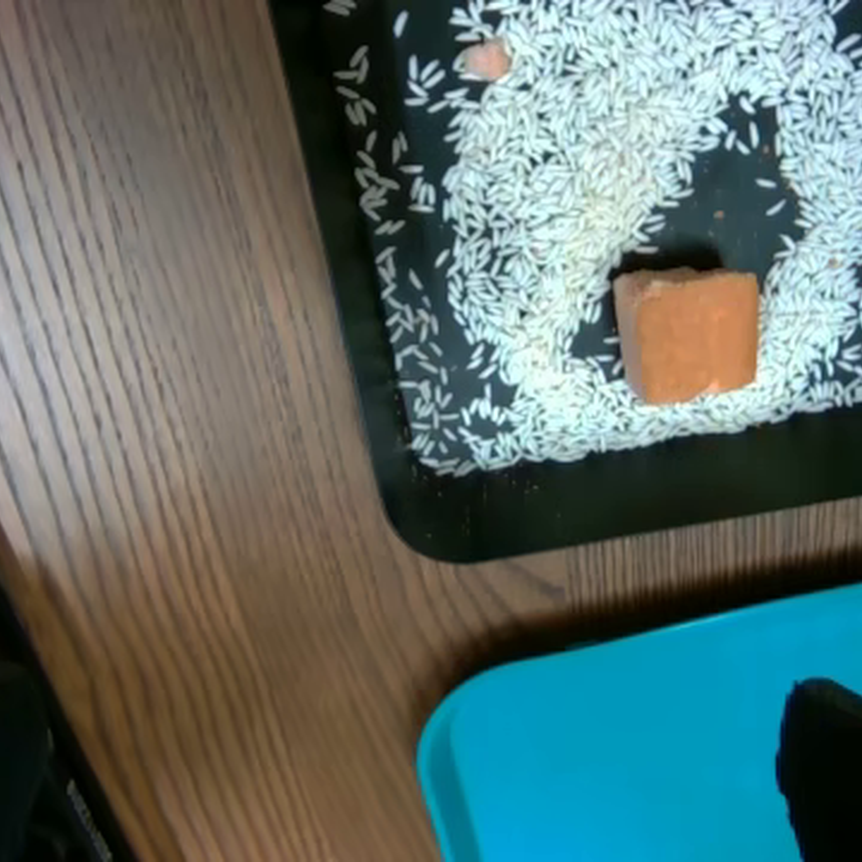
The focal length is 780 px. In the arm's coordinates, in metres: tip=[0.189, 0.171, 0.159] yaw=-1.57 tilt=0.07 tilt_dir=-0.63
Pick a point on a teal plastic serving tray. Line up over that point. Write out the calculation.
Teal plastic serving tray: pixel (595, 753)
Spot straight below the gripper: (390, 338)
Error right in the picture ~ 0.087 m
Error up in the picture ~ -0.179 m
Picture right, in the arm's axes = (cos(yaw), sin(yaw)) = (cos(-1.57), sin(-1.57)) = (0.001, -1.000)
Picture up, in the arm's axes = (-sin(yaw), cos(yaw)) = (1.000, 0.001)
Move = error right * picture right + error up * picture up = 0.087 * (0.001, -1.000) + (-0.179) * (1.000, 0.001) = (-0.179, -0.087) m
New position = tip + move = (0.189, 0.171) + (-0.179, -0.087) = (0.010, 0.084) m
Length of the move = sqrt((-0.179)**2 + (-0.087)**2) = 0.199 m
Lined up to begin with (within 0.02 m)? 0.199 >= 0.02, so no
